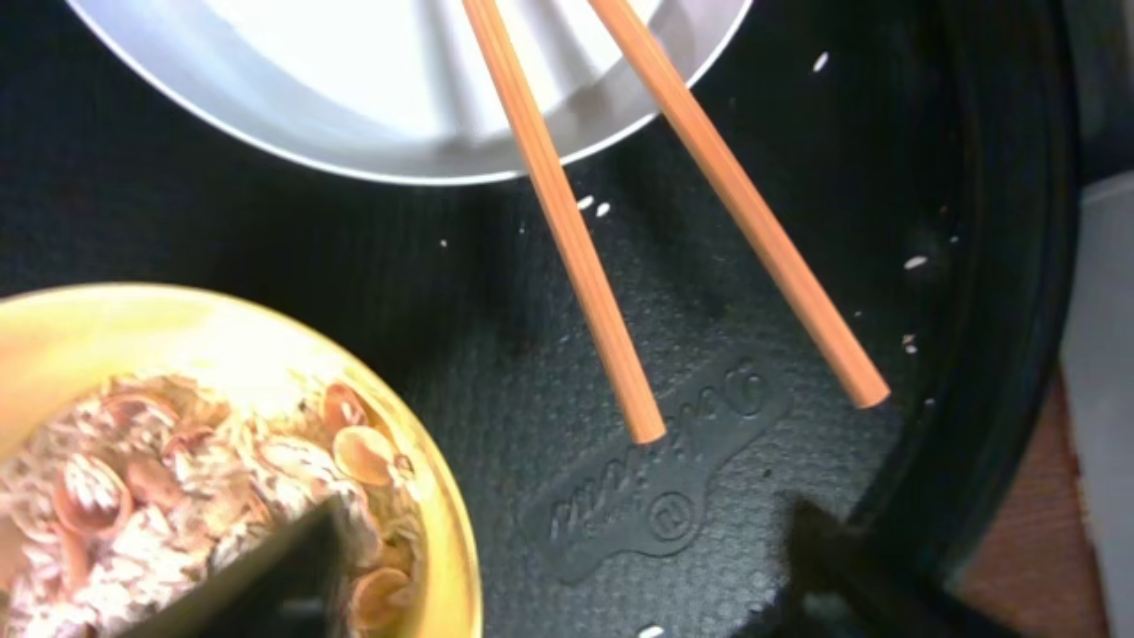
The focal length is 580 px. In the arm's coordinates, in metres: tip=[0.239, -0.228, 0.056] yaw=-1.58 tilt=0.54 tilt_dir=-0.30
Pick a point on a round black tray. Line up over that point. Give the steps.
Round black tray: pixel (904, 149)
Spot straight below the gripper: (525, 458)
Offset right in the image ≈ 0.118 m
Offset up in the image ≈ 0.094 m
Image right, in the arm's axes = (cos(yaw), sin(yaw)) = (cos(-1.58), sin(-1.58)) = (-0.009, -1.000)
Image up, in the arm's axes = (-sin(yaw), cos(yaw)) = (1.000, -0.009)
Move = offset right × image right + offset up × image up = 0.118 × (-0.009, -1.000) + 0.094 × (1.000, -0.009) = (0.093, -0.119) m
Target = tip + move = (0.239, -0.228) + (0.093, -0.119) = (0.332, -0.347) m
Length of the move = √(0.093² + (-0.119)²) = 0.151 m
Lined up already (within 0.02 m)? 0.151 ≥ 0.02, so no
